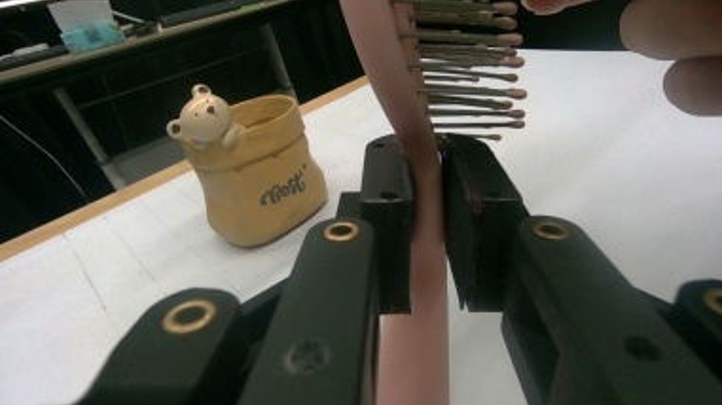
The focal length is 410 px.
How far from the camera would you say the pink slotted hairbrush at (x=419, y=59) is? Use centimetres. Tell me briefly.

Measured from the camera, the pink slotted hairbrush at (x=419, y=59) is 9.2 centimetres away.

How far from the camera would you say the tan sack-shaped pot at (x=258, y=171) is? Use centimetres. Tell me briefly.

Measured from the camera, the tan sack-shaped pot at (x=258, y=171) is 24.9 centimetres away.

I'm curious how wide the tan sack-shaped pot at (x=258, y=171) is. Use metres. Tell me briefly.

Side to side, the width of the tan sack-shaped pot at (x=258, y=171) is about 0.070 metres.

